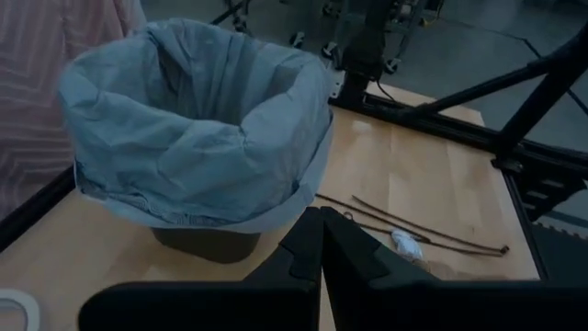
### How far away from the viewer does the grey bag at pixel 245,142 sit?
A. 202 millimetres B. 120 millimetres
A

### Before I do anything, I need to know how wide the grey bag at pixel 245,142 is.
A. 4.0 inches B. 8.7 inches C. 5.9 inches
B

